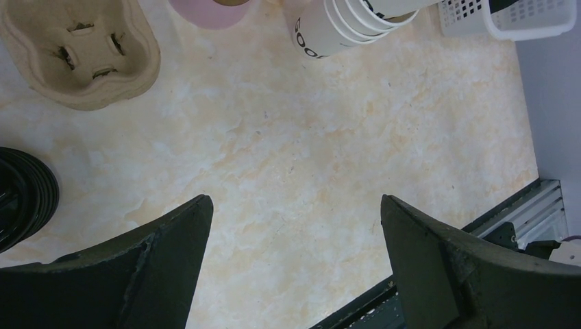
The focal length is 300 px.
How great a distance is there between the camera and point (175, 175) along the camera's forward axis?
350mm

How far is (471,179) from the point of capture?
0.58 metres

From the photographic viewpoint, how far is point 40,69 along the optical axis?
0.24m

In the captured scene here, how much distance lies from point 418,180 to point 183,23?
43.6 cm

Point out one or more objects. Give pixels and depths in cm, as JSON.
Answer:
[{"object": "pulp cup carrier", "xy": [82, 55], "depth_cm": 28.2}]

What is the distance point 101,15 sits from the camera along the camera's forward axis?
0.930 feet

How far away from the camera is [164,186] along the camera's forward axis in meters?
0.34

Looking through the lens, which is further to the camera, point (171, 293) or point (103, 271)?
point (171, 293)

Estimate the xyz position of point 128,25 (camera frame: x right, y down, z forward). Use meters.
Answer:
(-0.151, -0.126, 0.265)

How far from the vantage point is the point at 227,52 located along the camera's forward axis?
0.37 m

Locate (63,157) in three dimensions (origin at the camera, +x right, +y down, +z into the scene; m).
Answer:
(-0.241, -0.008, 0.304)

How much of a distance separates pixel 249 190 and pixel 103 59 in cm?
21.4

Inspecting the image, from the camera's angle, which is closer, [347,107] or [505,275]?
[505,275]

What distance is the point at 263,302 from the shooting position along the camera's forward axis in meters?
0.40

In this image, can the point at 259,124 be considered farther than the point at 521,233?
No

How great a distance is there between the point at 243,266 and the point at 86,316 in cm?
34.2

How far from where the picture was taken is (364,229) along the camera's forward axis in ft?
1.54

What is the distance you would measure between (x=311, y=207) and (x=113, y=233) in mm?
248
